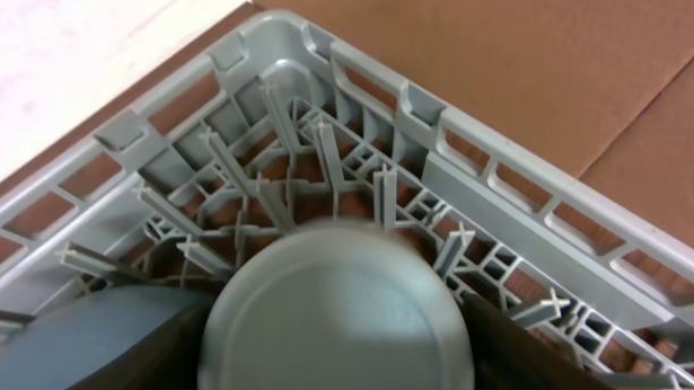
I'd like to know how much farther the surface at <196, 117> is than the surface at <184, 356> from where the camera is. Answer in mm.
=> 212 mm
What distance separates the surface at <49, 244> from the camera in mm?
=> 252 mm
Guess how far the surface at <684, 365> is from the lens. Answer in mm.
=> 219 mm
